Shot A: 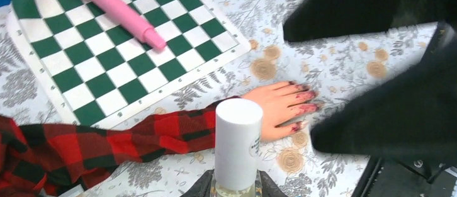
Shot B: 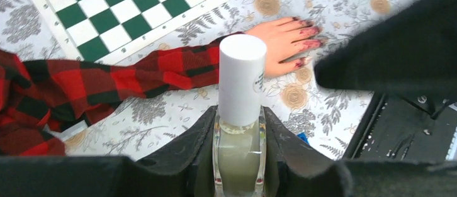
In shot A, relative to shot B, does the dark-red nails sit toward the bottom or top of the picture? bottom
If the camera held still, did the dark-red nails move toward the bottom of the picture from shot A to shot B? no
